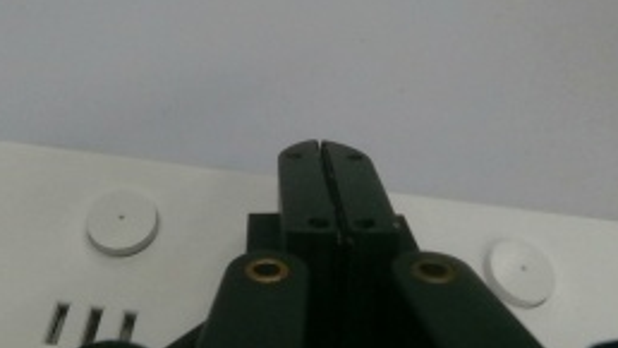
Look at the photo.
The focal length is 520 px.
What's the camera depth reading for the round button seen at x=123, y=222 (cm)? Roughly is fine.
11 cm
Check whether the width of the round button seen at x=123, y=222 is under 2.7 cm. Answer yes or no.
Yes
